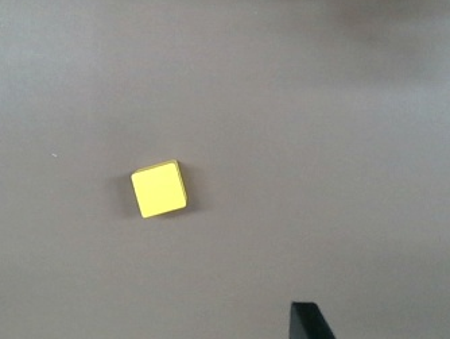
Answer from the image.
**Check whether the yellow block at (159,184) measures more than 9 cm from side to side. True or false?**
false

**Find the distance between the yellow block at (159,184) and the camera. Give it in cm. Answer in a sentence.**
That's 56.1 cm.

